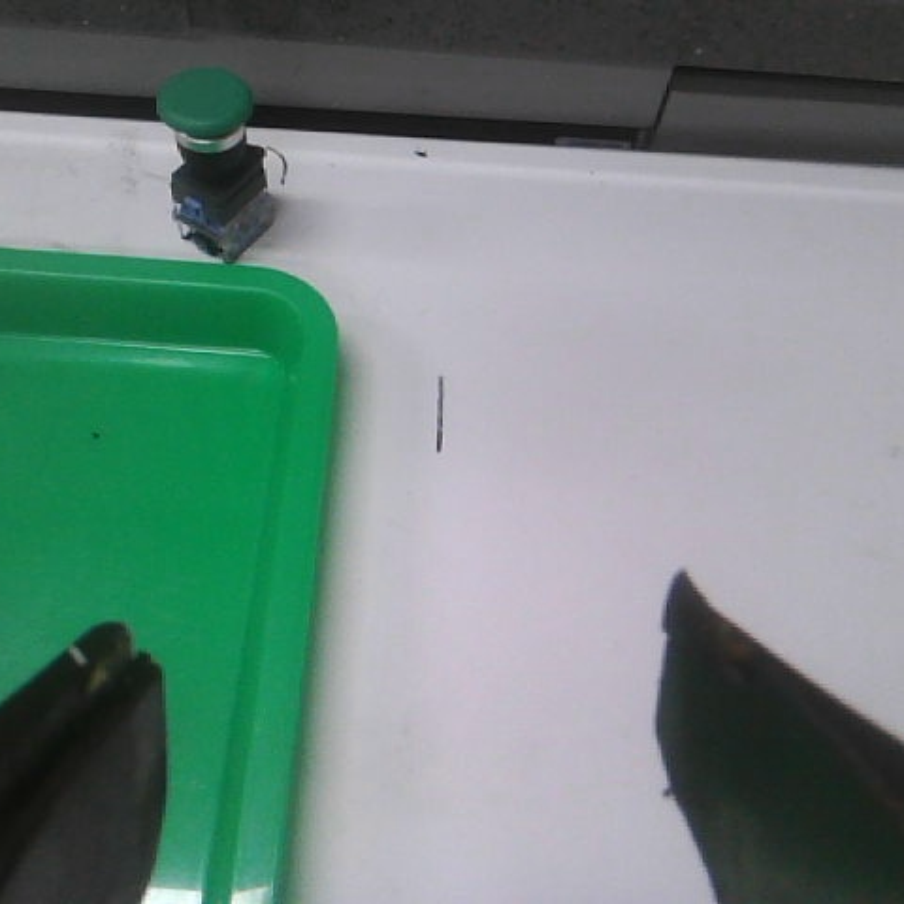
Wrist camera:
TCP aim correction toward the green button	78 millimeters to the left; 63 millimeters up
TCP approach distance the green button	291 millimeters
